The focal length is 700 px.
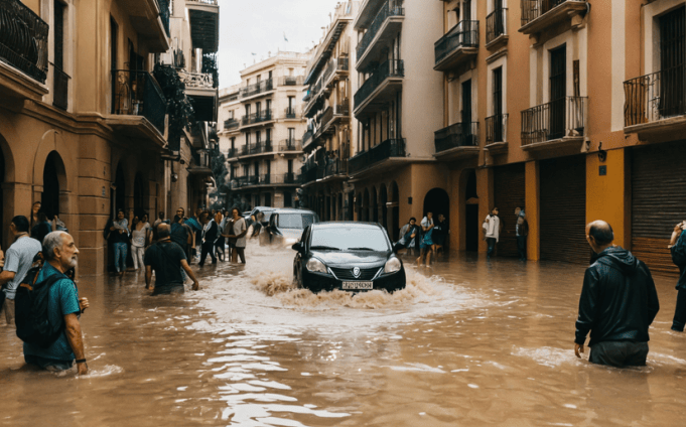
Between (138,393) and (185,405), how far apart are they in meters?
0.60

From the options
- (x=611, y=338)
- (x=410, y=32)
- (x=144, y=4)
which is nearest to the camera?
(x=611, y=338)

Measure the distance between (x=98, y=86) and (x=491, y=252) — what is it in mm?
14128

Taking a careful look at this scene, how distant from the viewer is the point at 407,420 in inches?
200

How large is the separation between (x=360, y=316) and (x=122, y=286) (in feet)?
22.3

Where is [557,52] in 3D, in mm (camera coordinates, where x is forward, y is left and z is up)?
(22828, -6985, 5229)

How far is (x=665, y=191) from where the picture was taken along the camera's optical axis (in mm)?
17656

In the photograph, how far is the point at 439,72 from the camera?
110 ft

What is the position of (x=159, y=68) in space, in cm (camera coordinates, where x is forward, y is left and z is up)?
(2387, 623, 491)

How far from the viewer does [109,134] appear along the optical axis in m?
18.3

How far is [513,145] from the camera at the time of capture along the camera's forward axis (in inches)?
1005

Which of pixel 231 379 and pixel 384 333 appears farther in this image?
pixel 384 333

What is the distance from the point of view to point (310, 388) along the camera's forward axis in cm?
605

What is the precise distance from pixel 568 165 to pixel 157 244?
50.1ft

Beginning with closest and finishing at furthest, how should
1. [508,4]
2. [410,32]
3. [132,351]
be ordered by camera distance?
[132,351] → [508,4] → [410,32]

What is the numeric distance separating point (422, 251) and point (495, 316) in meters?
12.1

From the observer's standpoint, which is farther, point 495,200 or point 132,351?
point 495,200

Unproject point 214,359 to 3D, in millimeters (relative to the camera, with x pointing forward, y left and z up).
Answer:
(7413, 1363, -1539)

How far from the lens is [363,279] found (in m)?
11.6

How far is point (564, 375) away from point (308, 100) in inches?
2558

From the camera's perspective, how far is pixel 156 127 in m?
21.0

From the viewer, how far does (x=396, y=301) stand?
11658mm
